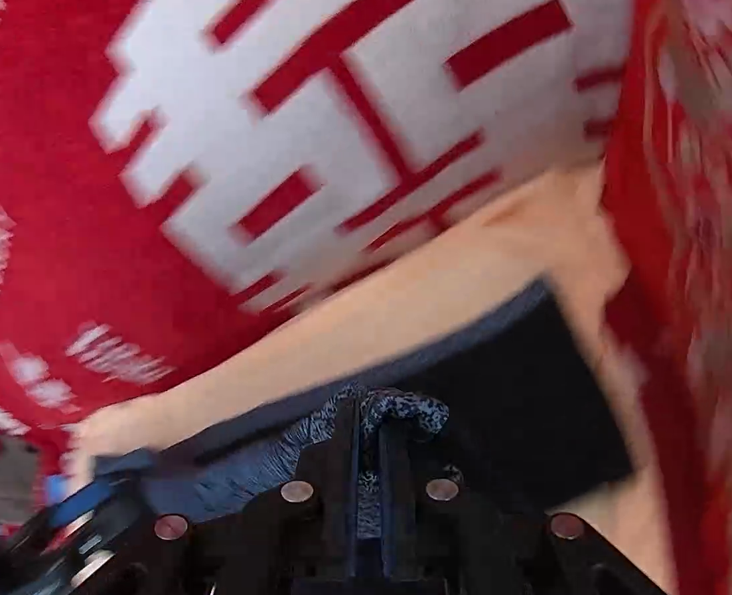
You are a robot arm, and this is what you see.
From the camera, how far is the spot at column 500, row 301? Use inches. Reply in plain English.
It's about 9.1in away.

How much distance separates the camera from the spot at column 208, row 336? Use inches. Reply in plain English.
Maybe 14.2in.

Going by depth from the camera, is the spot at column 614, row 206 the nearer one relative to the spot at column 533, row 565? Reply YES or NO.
NO.

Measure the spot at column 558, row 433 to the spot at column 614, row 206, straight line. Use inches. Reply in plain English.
About 5.0in.

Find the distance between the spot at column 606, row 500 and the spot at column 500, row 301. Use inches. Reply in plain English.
Estimated: 5.0in.

